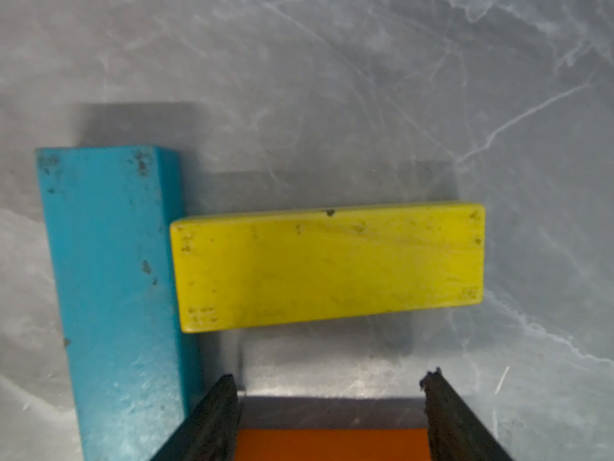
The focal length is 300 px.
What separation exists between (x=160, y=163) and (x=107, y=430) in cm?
7.2

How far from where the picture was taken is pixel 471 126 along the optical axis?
0.096 meters

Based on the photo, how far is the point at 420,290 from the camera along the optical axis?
88 millimetres

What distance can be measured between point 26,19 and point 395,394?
6.24 inches

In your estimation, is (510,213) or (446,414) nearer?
(446,414)

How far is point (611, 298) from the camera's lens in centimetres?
10.8

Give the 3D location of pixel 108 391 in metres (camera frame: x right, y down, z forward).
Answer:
(-0.055, 0.042, 0.089)

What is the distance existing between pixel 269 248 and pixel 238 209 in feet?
0.065

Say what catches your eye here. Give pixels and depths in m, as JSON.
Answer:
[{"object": "yellow block", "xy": [329, 266], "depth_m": 0.086}]

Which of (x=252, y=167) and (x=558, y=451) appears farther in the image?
(x=558, y=451)

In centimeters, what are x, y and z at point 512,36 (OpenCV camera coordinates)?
(6.9, -6.1, 9.2)

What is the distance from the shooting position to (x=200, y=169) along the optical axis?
9.5 centimetres

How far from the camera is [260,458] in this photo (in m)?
0.100

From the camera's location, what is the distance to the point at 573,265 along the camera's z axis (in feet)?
0.344

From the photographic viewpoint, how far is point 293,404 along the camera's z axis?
0.108m

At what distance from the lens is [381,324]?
105mm

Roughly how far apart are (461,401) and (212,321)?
0.071m
